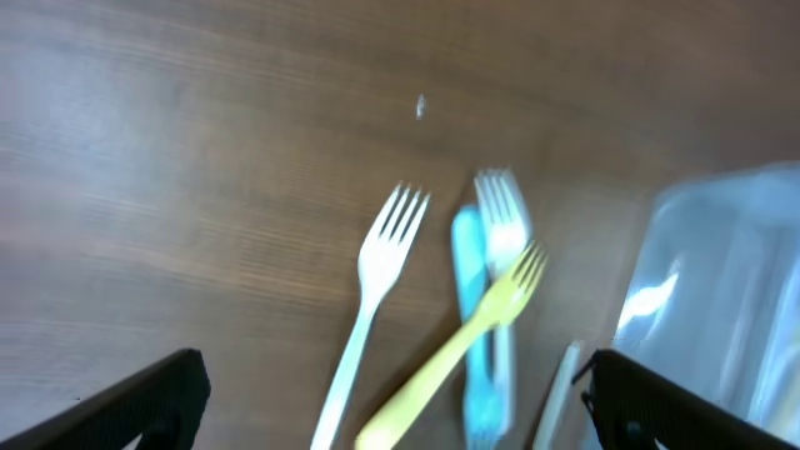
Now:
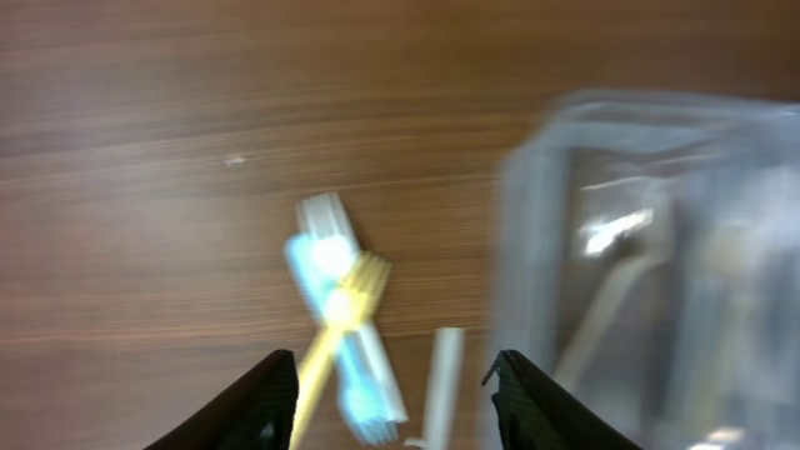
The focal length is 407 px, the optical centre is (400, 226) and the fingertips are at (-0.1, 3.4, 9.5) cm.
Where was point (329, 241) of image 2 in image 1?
[505, 228]
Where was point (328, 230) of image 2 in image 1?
[507, 216]
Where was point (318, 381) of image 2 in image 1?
[449, 375]
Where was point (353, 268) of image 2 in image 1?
[515, 259]
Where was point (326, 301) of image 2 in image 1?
[483, 291]
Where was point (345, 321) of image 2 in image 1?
[495, 315]
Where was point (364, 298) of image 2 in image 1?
[518, 294]
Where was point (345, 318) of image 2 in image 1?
[497, 312]
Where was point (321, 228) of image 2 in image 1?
[501, 212]
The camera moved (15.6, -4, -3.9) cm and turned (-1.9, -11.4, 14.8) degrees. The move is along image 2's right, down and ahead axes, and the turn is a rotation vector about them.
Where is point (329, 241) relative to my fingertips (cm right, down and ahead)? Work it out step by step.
In image 1: (505, 228)
Lens distortion: small
With the camera's turn undone = (505, 228) rotated by (1.9, 11.4, -14.8) degrees = (592, 174)
Parallax in x = 592 − 329 = 263 px
Pixels from centre = 592 − 400 = 192 px
Depth = (focal length × move right − pixels from centre × move ahead) / parallax = (407 × 15.6 − 192 × (-3.9)) / 263 = (6349.2 − (-748.8)) / 263 = 7098 / 263 = 27.0 cm
Right of the camera = (x − centre x) × depth / focal length = (329 − 400) × 27.0 / 407 = -4.7 cm
Down from the camera = (y − centre y) × depth / focal length = (241 − 226) × 27.0 / 407 = 1.0 cm
From the fingertips = (right, down, depth) − fingertips = (-4.7, 1.0, 27.0) − (-0.1, 3.4, 9.5) = (-4.6, -2.4, 17.5) cm
Between the fingers? no
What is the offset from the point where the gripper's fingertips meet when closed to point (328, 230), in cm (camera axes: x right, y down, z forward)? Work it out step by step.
In image 1: (507, 216)
Lens distortion: small
With the camera's turn undone = (507, 216) rotated by (1.9, 11.4, -14.8) degrees = (590, 161)
Parallax in x = 590 − 328 = 262 px
Pixels from centre = 590 − 400 = 190 px
Depth = (focal length × move right − pixels from centre × move ahead) / parallax = (407 × 15.6 − 190 × (-3.9)) / 262 = (6349.2 − (-741)) / 262 = 7090.2 / 262 = 27.1 cm
Right of the camera = (x − centre x) × depth / focal length = (328 − 400) × 27.1 / 407 = -4.8 cm
Down from the camera = (y − centre y) × depth / focal length = (230 − 226) × 27.1 / 407 = 0.3 cm
From the fingertips = (right, down, depth) − fingertips = (-4.8, 0.3, 27.1) − (-0.1, 3.4, 9.5) = (-4.7, -3.1, 17.6) cm
Between the fingers? no
